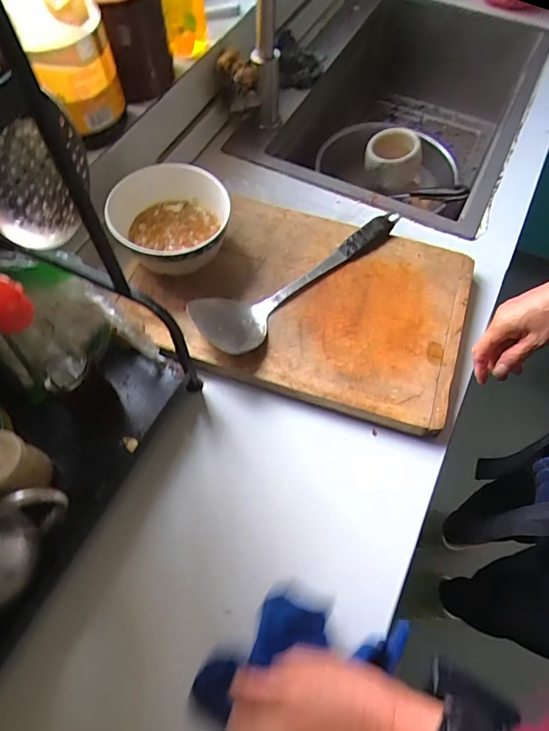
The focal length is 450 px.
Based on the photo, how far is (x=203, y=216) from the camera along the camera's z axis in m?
0.629

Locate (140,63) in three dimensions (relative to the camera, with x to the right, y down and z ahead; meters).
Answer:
(-0.187, -0.425, 0.658)

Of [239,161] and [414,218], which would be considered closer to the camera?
[414,218]

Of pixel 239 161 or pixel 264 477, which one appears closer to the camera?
pixel 264 477

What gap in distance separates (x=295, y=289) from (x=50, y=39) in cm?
38.6

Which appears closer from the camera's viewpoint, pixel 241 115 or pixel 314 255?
pixel 314 255

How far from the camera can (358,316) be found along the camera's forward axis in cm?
59.0

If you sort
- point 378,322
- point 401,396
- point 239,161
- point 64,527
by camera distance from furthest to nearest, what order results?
point 239,161
point 378,322
point 401,396
point 64,527

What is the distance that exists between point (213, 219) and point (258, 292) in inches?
4.65

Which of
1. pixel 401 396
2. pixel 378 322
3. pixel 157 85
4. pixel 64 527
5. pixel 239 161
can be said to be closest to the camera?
pixel 64 527

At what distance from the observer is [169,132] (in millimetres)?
747

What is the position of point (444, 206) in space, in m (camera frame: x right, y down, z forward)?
(0.333, -0.311, 0.875)

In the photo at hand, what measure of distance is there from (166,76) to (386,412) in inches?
23.00

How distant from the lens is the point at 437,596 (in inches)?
41.69

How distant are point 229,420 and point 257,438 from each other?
0.040 meters

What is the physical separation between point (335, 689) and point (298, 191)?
68.6 centimetres

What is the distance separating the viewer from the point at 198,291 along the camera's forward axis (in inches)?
23.82

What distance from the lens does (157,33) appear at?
24.83 inches

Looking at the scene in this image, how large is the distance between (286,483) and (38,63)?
55.3 cm

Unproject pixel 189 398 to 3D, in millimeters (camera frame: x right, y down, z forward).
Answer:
(-104, 42, 552)

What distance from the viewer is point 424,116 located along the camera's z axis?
1226 millimetres

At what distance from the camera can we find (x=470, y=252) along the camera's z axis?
653mm

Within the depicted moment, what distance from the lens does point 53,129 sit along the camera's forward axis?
303 mm
